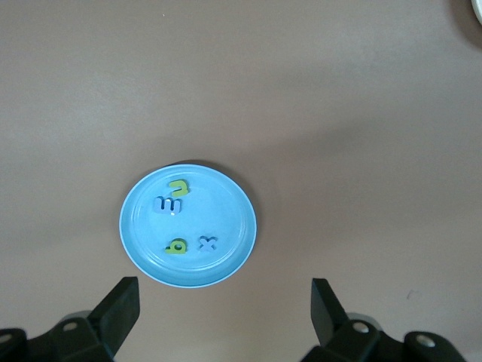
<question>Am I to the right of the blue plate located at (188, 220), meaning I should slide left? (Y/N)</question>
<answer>Y</answer>
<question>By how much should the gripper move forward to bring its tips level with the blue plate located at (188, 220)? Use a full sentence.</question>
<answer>The fingertips would come level with the blue plate located at (188, 220) after a forward move of 0.284 metres.</answer>
